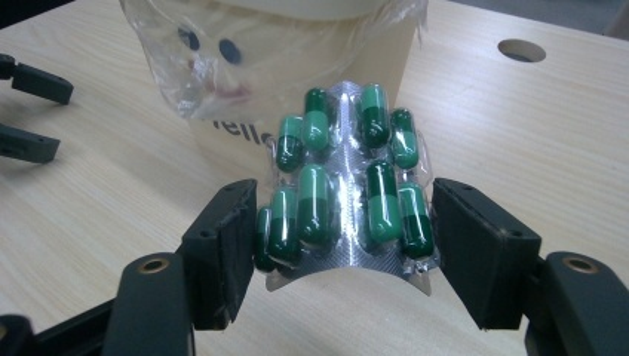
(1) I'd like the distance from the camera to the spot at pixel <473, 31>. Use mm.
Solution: I'd estimate 387 mm.
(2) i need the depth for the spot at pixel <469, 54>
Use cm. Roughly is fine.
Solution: I'd say 35 cm.
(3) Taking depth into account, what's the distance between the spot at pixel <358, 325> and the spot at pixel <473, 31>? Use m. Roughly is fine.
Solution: Just about 0.37 m.
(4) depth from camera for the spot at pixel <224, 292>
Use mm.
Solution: It's about 73 mm away.
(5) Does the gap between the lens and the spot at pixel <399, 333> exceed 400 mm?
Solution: no
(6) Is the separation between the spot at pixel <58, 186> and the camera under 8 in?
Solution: no
